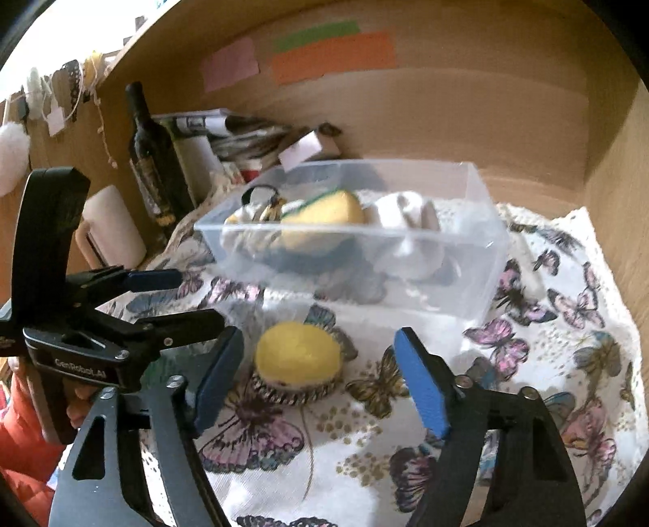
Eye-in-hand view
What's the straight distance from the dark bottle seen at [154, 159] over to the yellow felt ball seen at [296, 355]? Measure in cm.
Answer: 35 cm
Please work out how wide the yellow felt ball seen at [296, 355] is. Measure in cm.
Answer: 5 cm
